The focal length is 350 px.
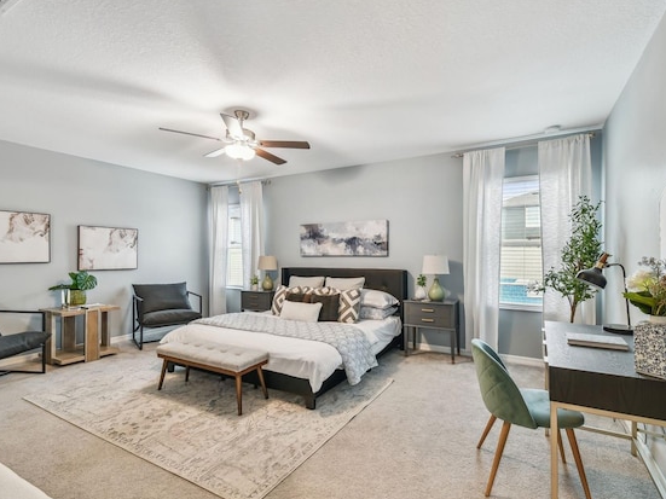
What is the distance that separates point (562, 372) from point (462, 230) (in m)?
3.16

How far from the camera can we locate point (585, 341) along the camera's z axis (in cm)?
198

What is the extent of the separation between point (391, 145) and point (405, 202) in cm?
92

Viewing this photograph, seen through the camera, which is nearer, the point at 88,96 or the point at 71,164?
the point at 88,96

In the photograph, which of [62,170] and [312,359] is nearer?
[312,359]

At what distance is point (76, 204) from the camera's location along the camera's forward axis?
4857 millimetres

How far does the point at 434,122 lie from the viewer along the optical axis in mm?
3602

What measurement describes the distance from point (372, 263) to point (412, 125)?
2.19 m

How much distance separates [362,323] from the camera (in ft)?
13.9

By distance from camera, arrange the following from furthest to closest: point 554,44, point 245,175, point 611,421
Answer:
point 245,175 > point 611,421 > point 554,44

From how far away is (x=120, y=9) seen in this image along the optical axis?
6.49 feet

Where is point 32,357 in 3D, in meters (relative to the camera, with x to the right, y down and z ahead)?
(-3.78, 1.35, 4.41)

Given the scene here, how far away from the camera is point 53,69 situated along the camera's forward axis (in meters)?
2.59

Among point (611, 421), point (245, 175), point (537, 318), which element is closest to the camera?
point (611, 421)

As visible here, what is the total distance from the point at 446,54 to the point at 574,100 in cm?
157

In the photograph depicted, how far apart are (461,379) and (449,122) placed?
8.84ft

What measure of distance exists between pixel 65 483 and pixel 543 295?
4.48 metres

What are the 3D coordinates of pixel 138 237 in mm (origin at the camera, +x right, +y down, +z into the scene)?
(-3104, -192, 5601)

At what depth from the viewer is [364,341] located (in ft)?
11.9

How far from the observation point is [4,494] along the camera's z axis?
4.06ft

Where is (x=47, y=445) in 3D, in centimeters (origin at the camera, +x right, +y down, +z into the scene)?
(-200, 137, 245)

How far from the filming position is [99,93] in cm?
296

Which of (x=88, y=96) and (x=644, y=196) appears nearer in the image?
(x=644, y=196)
